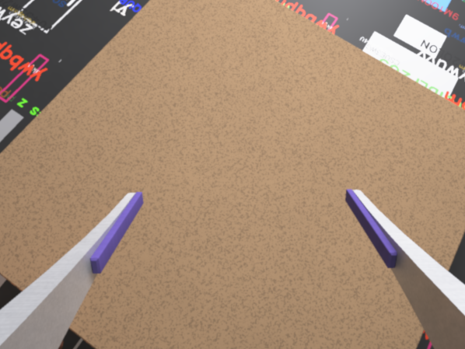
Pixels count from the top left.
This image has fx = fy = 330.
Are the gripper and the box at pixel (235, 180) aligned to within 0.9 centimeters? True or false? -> False.
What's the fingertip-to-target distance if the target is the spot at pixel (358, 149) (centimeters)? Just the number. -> 9.8
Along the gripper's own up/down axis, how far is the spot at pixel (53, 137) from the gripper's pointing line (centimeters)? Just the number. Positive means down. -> -0.4
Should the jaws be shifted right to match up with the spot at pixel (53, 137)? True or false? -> False.
